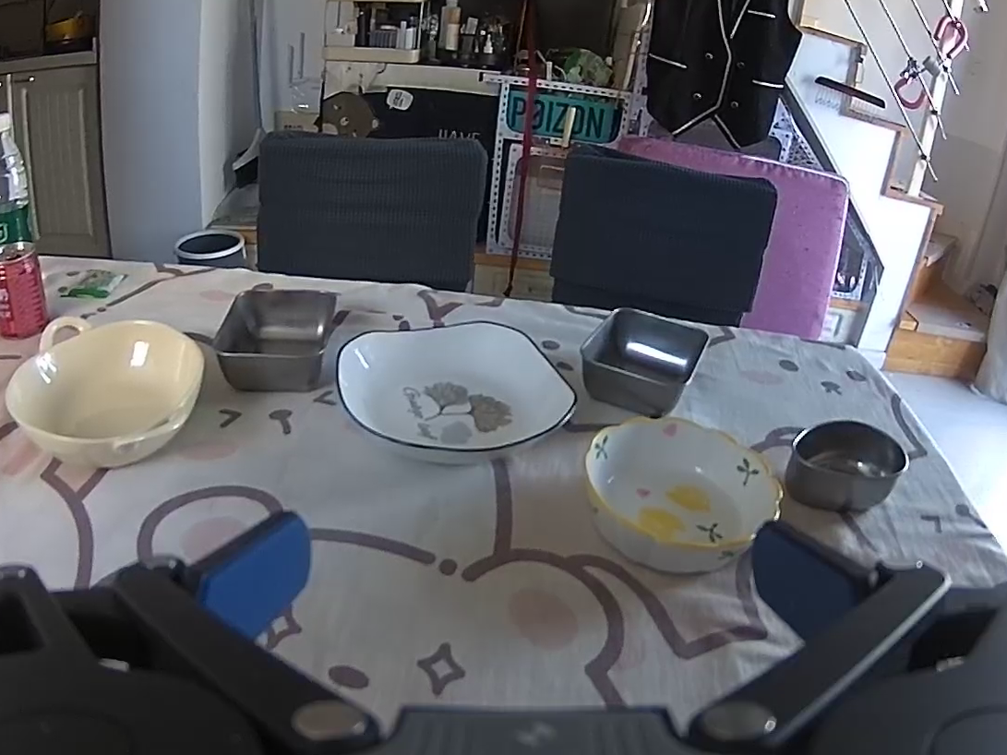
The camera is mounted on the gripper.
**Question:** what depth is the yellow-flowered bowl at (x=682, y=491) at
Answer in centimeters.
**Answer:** about 52.0 cm

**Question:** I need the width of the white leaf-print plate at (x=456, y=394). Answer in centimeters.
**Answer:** about 19.1 cm

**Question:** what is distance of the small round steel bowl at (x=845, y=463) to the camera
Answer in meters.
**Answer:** about 0.561 m

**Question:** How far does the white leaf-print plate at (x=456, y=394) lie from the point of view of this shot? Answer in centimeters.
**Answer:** about 60.9 cm

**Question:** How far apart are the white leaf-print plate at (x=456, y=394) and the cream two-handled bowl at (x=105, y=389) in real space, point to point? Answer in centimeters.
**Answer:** about 32.3 cm

